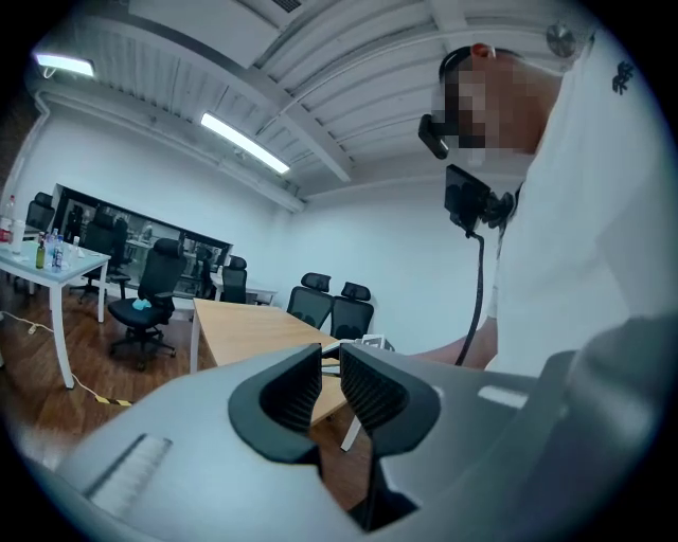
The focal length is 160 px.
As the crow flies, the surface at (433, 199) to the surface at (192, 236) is 3.3 metres.
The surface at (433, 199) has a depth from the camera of 1.4 metres.
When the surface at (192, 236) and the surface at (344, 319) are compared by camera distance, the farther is the surface at (192, 236).
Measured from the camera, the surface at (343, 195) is 2.1 metres away.
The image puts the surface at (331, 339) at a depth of 0.9 metres.
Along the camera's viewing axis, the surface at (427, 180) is 1.4 metres out.
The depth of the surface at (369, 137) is 1.5 metres.
